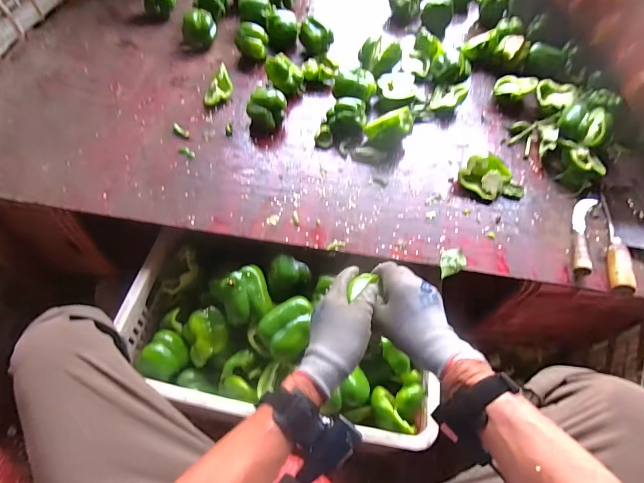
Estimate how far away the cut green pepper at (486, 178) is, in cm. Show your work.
Edge pixels: (460, 186), (522, 186)
Real size ≈ 11.4 cm
Size in the image = 522 − 460 = 62 px
Focal length ≈ 370 px
Distance = focal length × real size ÷ size in the image = 370 × 11.4 ÷ 62 = 68.0 cm
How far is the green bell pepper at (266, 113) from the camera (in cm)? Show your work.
Edge pixels: (265, 86), (265, 135)
Real size ≈ 9.7 cm
Size in the image = 135 − 86 = 49 px
Distance = focal length × real size ÷ size in the image = 370 × 9.7 ÷ 49 = 73.2 cm
